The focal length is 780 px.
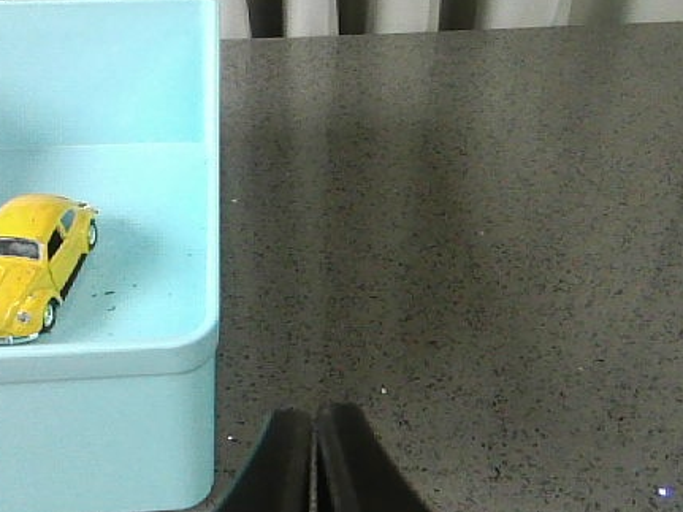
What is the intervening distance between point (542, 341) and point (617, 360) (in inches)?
1.44

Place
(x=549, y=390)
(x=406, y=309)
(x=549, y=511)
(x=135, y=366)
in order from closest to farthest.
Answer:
(x=135, y=366) < (x=549, y=511) < (x=549, y=390) < (x=406, y=309)

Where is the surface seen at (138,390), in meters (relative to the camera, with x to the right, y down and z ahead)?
(-0.067, 0.045, 0.258)

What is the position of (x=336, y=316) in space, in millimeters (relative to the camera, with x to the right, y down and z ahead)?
(-3, 32, 412)

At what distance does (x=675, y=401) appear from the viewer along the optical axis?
1.214 ft

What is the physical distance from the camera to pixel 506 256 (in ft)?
1.50

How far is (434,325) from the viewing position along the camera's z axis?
1.339ft

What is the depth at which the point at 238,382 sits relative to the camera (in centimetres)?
37.1

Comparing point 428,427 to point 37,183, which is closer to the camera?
point 428,427

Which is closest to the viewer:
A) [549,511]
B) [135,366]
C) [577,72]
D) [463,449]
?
[135,366]

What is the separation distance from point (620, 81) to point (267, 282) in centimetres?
38.0

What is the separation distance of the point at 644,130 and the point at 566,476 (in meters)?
0.33

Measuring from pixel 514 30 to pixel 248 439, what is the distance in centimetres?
52.4

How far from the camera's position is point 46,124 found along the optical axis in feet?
1.73

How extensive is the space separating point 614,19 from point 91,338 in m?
0.60

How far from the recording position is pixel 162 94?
524 millimetres

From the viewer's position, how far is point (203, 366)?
0.26 meters

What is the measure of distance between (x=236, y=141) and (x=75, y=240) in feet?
0.56

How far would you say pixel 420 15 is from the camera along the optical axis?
0.72m

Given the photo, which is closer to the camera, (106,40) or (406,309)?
(406,309)

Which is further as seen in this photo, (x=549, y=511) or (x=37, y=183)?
(x=37, y=183)

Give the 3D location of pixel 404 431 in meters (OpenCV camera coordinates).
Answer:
(0.029, 0.080, 0.352)

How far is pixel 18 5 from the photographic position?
18.83 inches
